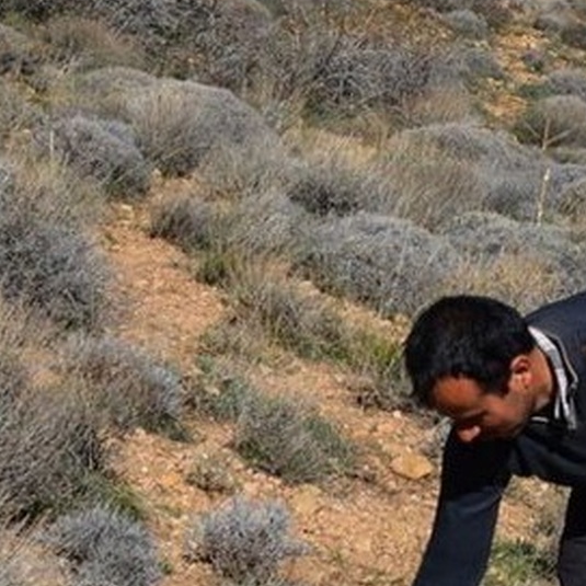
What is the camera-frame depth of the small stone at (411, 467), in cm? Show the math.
Edges: (391, 460), (432, 472)
Actual size parallel to the image plane ≈ 17.1 cm
Size in pixels = sqrt((432 - 391)^2 + (472 - 460)^2) = 43 px
Focal length ≈ 1340 px
Distance = focal length * actual size / size in pixels = 1340 * 17.1 / 43 = 532.9 cm
